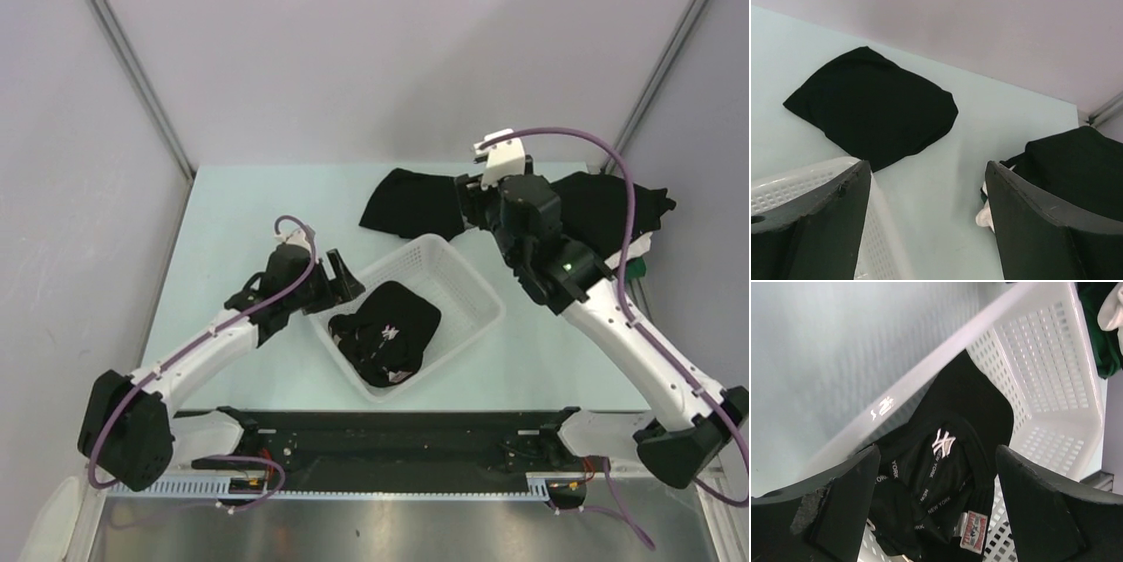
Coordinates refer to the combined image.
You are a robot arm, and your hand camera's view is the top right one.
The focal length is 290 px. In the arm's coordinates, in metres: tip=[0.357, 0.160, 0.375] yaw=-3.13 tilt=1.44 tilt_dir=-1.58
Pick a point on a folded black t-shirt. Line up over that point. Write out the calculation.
Folded black t-shirt: pixel (875, 105)
Spot straight below the gripper: (889, 250)
Gap right in the picture ≈ -0.041 m
Gap up in the picture ≈ 0.245 m
Picture right, in the arm's axes = (cos(yaw), sin(yaw)) = (cos(-3.13), sin(-3.13)) = (-1.000, -0.012)
Picture up, in the arm's axes = (-sin(yaw), cos(yaw)) = (0.012, -1.000)
Move = gap right × picture right + gap up × picture up = -0.041 × (-1.000, -0.012) + 0.245 × (0.012, -1.000) = (0.044, -0.245) m
Goal = tip + move = (0.357, 0.160) + (0.044, -0.245) = (0.401, -0.085) m
Distance to move = √(0.044² + (-0.245)²) = 0.249 m
Lined up before the move (within 0.02 m)? 0.249 ≥ 0.02, so no
